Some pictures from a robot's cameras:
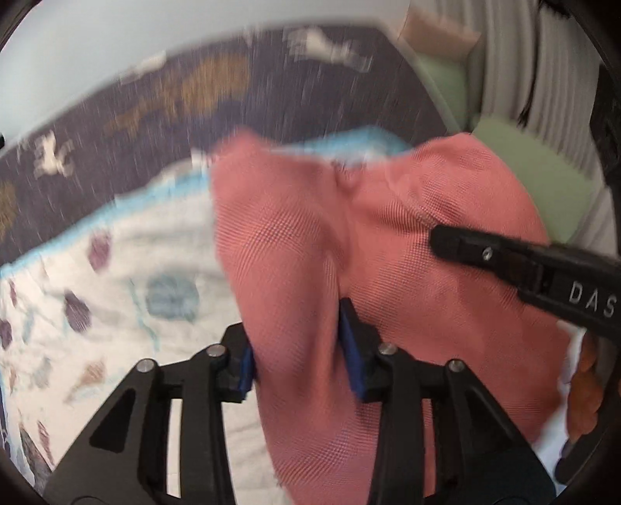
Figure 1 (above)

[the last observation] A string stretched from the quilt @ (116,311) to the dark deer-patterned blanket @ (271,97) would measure 0.583m.
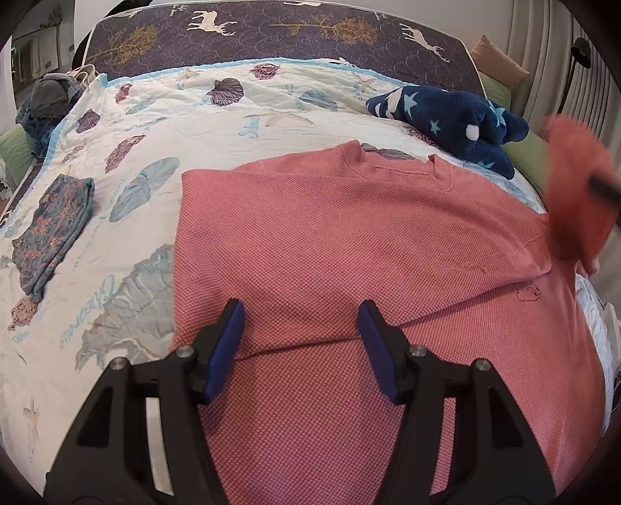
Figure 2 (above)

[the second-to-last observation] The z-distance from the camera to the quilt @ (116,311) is 0.321m.
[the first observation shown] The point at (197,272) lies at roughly 0.373m from the camera.
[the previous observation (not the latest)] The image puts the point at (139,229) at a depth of 0.376m.
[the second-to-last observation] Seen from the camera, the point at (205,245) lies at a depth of 0.384m.
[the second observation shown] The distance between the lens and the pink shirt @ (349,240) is 0.143m.
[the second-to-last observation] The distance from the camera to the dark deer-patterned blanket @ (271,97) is 0.514m.
